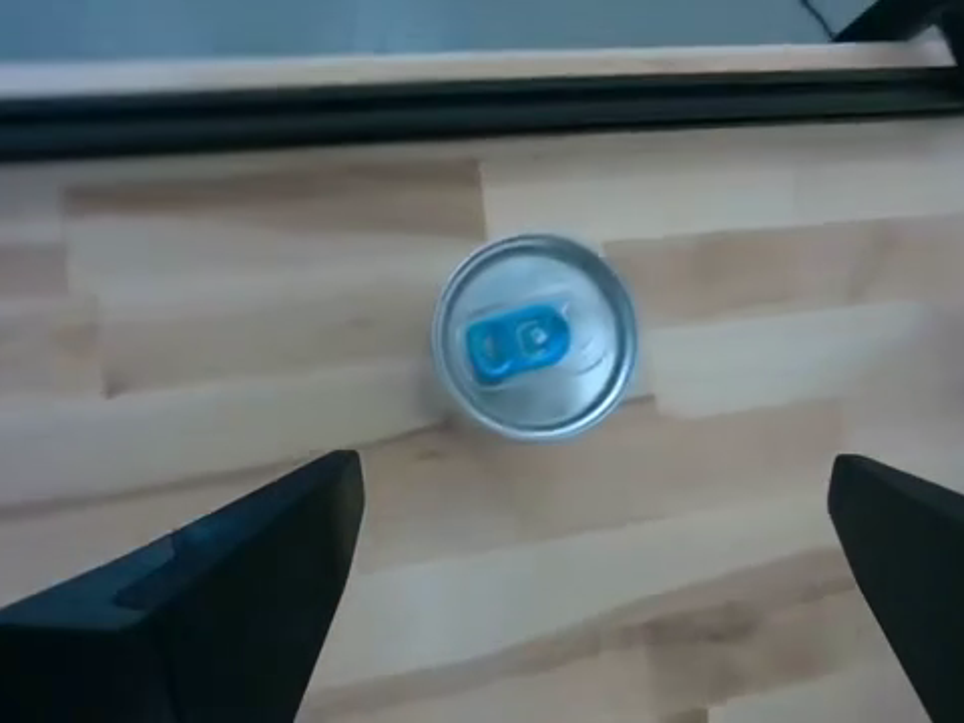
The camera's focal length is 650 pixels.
To fit around the canned beverage at [537, 320], the fingers should spread 5.3 cm.
